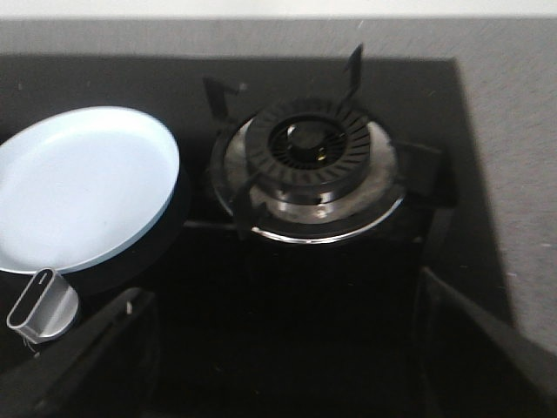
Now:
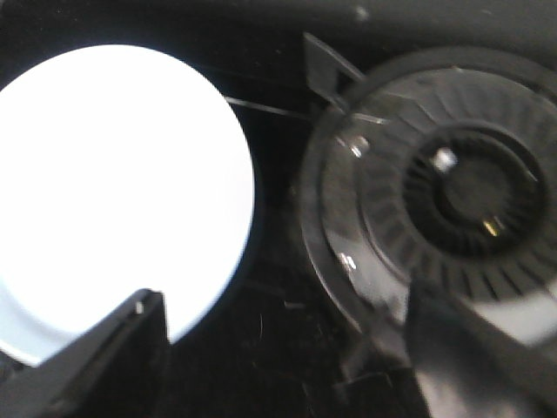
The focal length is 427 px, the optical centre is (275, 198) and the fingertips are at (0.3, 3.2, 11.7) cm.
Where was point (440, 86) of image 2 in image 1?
[283, 102]
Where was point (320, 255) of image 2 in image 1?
[225, 195]
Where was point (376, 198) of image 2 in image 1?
[252, 149]
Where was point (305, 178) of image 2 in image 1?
[214, 159]
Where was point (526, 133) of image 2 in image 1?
[331, 113]
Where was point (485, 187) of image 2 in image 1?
[312, 134]
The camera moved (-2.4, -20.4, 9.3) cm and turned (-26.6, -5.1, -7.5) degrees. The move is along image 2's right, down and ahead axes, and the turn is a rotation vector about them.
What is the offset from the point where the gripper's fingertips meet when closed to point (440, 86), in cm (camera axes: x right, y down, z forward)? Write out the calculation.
Same point in image 1: (283, 102)
Lens distortion: small
Without the rotation = (283, 102) rotated by (26.6, 5.1, 7.5) degrees = (360, -147)
Disparity in y = -147 - 86 = -233 px
Pixels from centre = -147 - 198 = -345 px
Depth = (focal length * move down - pixels from centre * move ahead) / disparity = (427 * (-20.4) - (-345) * 9.3) / (-233) = (-8710.8 - (-3208.5)) / (-233) = -5502.3 / (-233) = 23.6 cm
Right of the camera = (x - centre x) * depth / focal length = (440 - 275) * 23.6 / 427 = 9.1 cm
Down from the camera = (y - centre y) * depth / focal length = (86 - 198) * 23.6 / 427 = -6.2 cm
Offset = (right, down, depth) - fingertips = (9.1, -6.2, 23.6) - (0.3, 3.2, 11.7) = (8.8, -9.4, 11.9) cm
Would the fingertips close on that exact spot? no
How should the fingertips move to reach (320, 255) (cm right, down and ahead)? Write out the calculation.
Same point in image 1: (225, 195)
Lens distortion: small
Without the rotation = (225, 195) rotated by (26.6, 5.1, 7.5) degrees = (275, -23)
Disparity in y = -23 - 255 = -278 px
Pixels from centre = -23 - 198 = -221 px
Depth = (focal length * move down - pixels from centre * move ahead) / disparity = (427 * (-20.4) - (-221) * 9.3) / (-278) = (-8710.8 - (-2055.3)) / (-278) = -6655.5 / (-278) = 23.9 cm
Right of the camera = (x - centre x) * depth / focal length = (320 - 275) * 23.9 / 427 = 2.5 cm
Down from the camera = (y - centre y) * depth / focal length = (255 - 198) * 23.9 / 427 = 3.2 cm
Offset = (right, down, depth) - fingertips = (2.5, 3.2, 23.9) - (0.3, 3.2, 11.7) = (2.2, 0.0, 12.2) cm
Would the fingertips close on that exact spot? no
